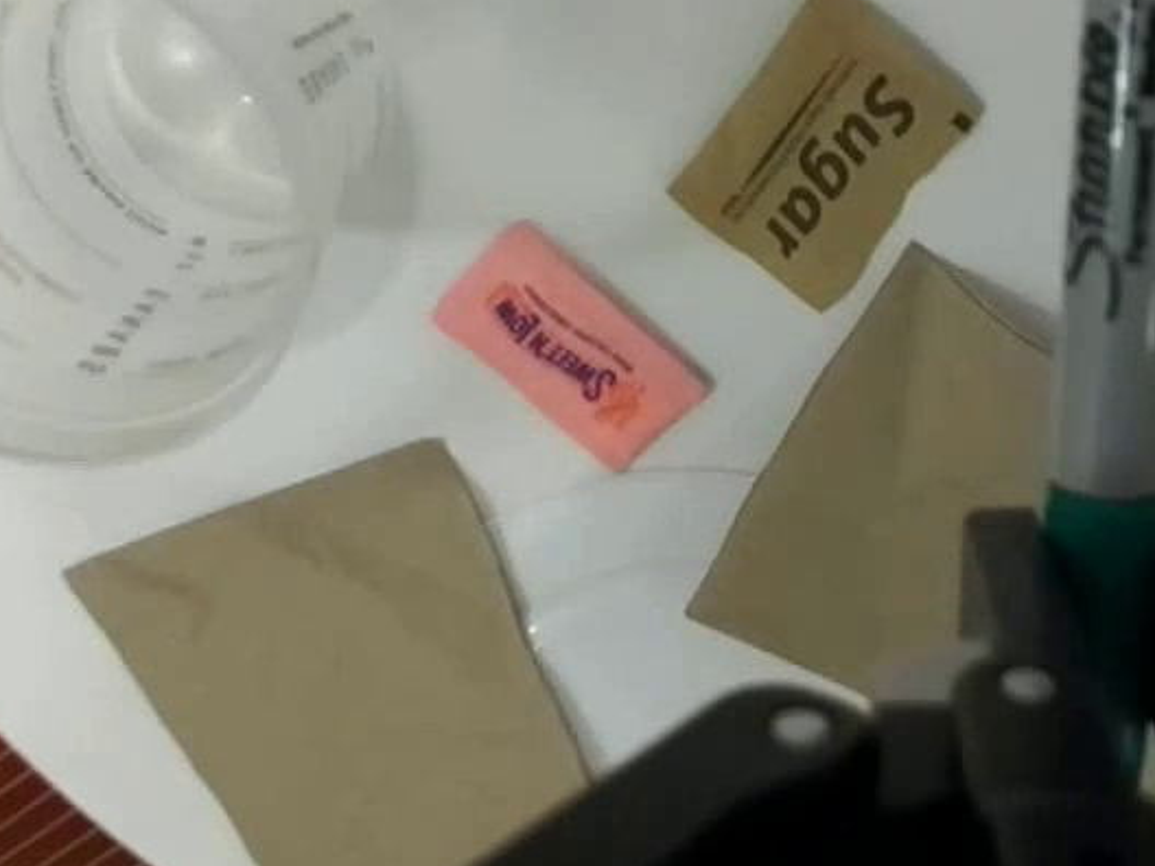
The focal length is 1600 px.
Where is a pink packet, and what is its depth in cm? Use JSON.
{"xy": [530, 313], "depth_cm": 38.8}
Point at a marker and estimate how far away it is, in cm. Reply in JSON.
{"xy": [1142, 276], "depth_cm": 15.4}
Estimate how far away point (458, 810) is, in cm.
45.0
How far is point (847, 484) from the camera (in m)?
0.404
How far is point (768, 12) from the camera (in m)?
0.360
